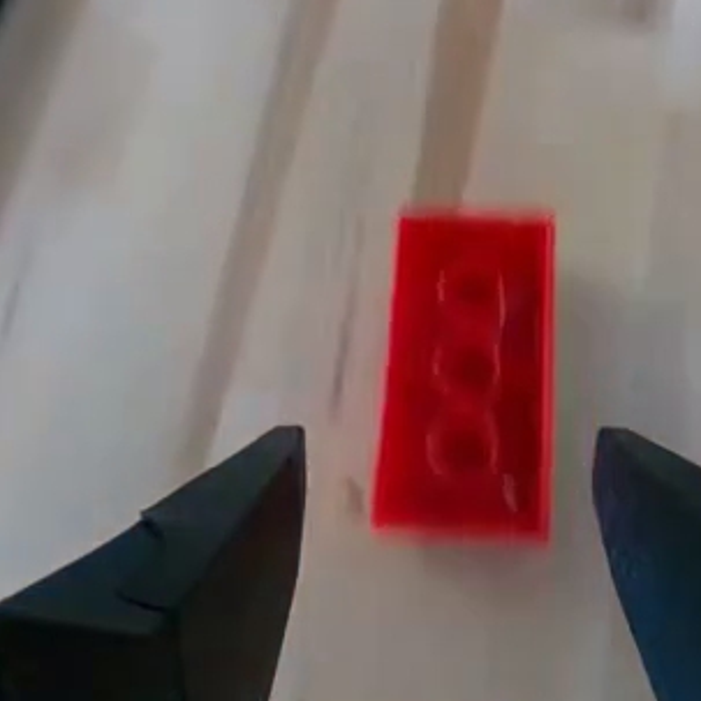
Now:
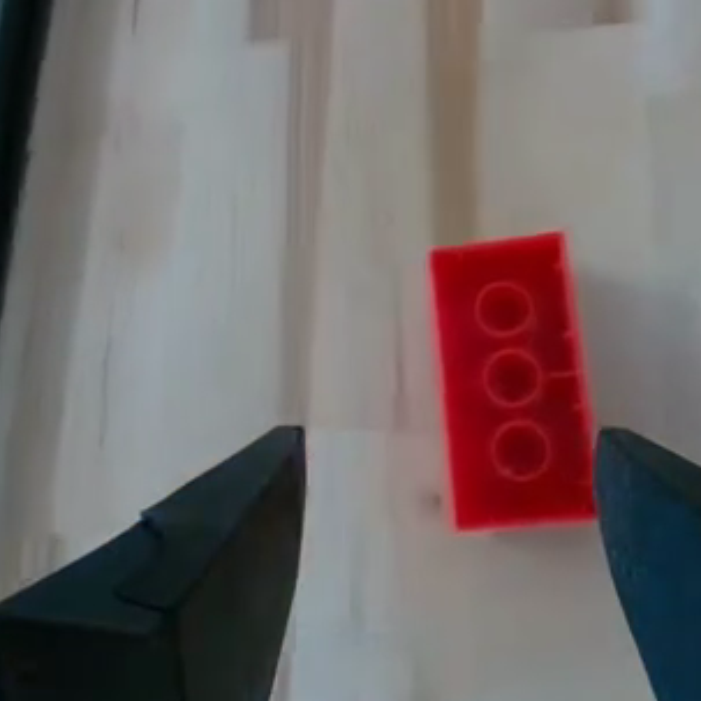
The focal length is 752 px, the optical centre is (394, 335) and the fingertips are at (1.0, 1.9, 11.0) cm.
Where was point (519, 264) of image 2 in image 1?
[496, 245]
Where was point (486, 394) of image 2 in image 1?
[435, 379]
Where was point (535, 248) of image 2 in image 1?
[517, 230]
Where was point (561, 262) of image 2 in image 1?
[544, 250]
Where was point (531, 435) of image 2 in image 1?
[478, 432]
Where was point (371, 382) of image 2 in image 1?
[309, 354]
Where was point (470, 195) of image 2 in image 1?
[460, 167]
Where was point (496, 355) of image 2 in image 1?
[453, 338]
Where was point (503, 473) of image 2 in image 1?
[437, 469]
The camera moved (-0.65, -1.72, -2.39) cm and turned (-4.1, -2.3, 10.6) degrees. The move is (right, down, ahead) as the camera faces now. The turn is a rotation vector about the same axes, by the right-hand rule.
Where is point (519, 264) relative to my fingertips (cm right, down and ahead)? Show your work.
In image 1: (496, 245)
Lens distortion: small
With the camera's turn undone = (496, 245) rotated by (4.1, 2.3, -10.6) degrees = (504, 169)
Disparity in y = 169 − 264 = -95 px
Pixels from centre = 169 − 335 = -166 px
Depth = (focal length × move down − pixels from centre × move ahead) ÷ disparity = (752 × (-1.72) − (-166) × (-2.39)) ÷ (-95) = (-1293.44 − 396.74) ÷ (-95) = -1690.18 ÷ (-95) = 17.8 cm
Right of the camera = (x − centre x) × depth ÷ focal length = (519 − 394) × 17.8 ÷ 752 = 3.0 cm
Down from the camera = (y − centre y) × depth ÷ focal length = (264 − 335) × 17.8 ÷ 752 = -1.7 cm
Offset = (right, down, depth) − fingertips = (3.0, -1.7, 17.8) − (1.0, 1.9, 11.0) = (2.0, -3.6, 6.8) cm
Between the fingers? no
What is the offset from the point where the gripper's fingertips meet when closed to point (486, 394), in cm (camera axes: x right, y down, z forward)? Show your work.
In image 1: (435, 379)
Lens distortion: small
With the camera's turn undone = (435, 379) rotated by (4.1, 2.3, -10.6) degrees = (468, 314)
Disparity in y = 314 − 394 = -80 px
Pixels from centre = 314 − 335 = -21 px
Depth = (focal length × move down − pixels from centre × move ahead) ÷ disparity = (752 × (-1.72) − (-21) × (-2.39)) ÷ (-80) = (-1293.44 − 50.19) ÷ (-80) = -1343.63 ÷ (-80) = 16.8 cm
Right of the camera = (x − centre x) × depth ÷ focal length = (486 − 394) × 16.8 ÷ 752 = 2.1 cm
Down from the camera = (y − centre y) × depth ÷ focal length = (394 − 335) × 16.8 ÷ 752 = 1.3 cm
Offset = (right, down, depth) − fingertips = (2.1, 1.3, 16.8) − (1.0, 1.9, 11.0) = (1.1, -0.6, 5.8) cm
Between the fingers? no
